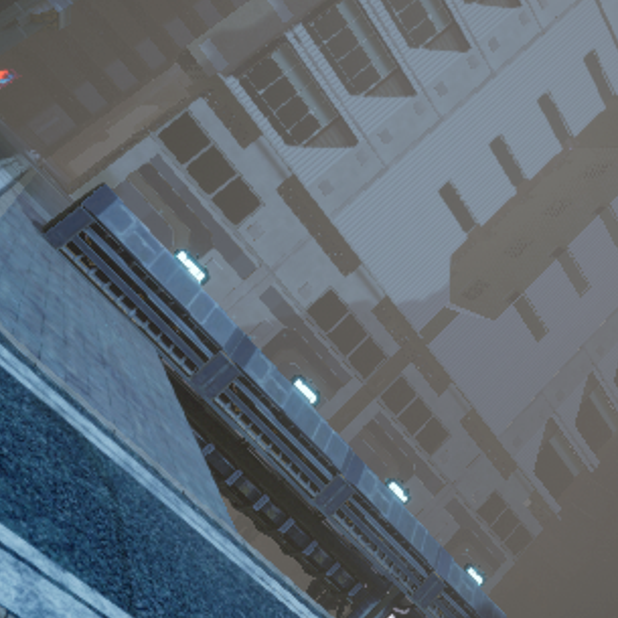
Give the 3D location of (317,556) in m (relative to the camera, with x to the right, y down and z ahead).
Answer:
(0.46, 8.35, 23.16)

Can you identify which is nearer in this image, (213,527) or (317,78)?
(213,527)

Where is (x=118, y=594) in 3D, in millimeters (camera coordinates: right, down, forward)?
(-1351, 2079, 5247)

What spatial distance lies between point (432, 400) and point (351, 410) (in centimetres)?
692

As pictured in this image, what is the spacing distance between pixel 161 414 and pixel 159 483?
11.7ft

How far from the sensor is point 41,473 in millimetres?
5836

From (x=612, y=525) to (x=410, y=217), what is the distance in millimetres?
40676

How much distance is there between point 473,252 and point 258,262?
2791cm

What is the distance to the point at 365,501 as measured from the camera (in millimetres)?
22615

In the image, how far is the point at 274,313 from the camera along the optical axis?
156ft

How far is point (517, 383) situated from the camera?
56.6 meters

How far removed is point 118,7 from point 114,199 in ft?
136

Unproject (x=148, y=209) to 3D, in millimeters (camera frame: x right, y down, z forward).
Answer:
(-9940, -6574, 43168)

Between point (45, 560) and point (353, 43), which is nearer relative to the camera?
point (45, 560)

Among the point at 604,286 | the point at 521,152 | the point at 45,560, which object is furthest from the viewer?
the point at 604,286

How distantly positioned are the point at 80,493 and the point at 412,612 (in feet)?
71.8

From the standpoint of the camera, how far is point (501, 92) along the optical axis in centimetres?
4947

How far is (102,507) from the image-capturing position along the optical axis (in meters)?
6.34

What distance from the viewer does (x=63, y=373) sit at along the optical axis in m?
8.81

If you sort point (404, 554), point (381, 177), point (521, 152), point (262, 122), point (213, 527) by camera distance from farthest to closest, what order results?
point (521, 152) > point (381, 177) > point (262, 122) > point (404, 554) > point (213, 527)

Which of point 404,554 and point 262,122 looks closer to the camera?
point 404,554

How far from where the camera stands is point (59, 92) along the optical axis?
54.2 m

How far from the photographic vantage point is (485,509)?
58945 millimetres
